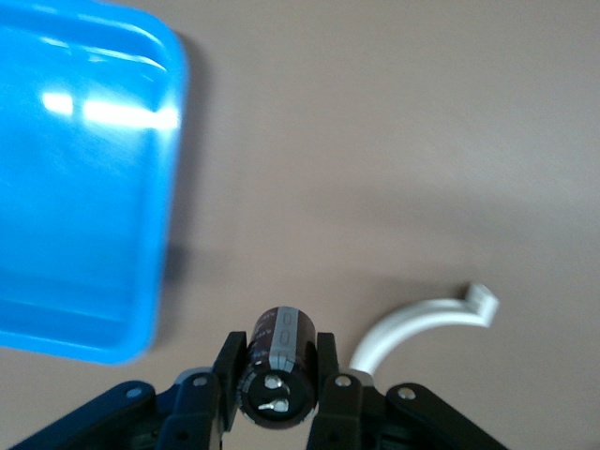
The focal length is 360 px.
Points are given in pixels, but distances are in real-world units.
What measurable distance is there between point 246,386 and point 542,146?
0.286m

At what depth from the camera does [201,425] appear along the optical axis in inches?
3.50

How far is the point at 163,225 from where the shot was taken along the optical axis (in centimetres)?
26.8

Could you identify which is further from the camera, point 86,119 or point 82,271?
point 82,271

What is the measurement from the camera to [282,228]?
296 mm

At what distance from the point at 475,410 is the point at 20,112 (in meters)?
0.457

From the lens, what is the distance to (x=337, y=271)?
0.994 feet

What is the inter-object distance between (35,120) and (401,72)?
0.285 metres

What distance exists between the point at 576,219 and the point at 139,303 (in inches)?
14.02

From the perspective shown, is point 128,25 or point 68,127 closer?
point 128,25

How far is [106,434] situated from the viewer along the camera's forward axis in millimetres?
95

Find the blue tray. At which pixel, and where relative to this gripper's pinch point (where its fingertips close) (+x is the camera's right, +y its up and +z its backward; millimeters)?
[75, 187], offset (-172, 95, -125)

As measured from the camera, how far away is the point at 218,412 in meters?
0.110

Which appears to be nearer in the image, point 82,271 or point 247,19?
point 247,19

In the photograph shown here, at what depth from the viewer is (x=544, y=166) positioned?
0.939 feet

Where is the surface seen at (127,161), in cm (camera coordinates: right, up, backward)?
(-13.8, 5.3, -28.5)

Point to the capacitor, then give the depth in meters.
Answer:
(281, 370), 0.127 meters

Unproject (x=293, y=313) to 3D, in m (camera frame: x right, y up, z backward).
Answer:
(-0.004, -0.038, -0.162)

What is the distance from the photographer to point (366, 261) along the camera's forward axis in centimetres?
30.1
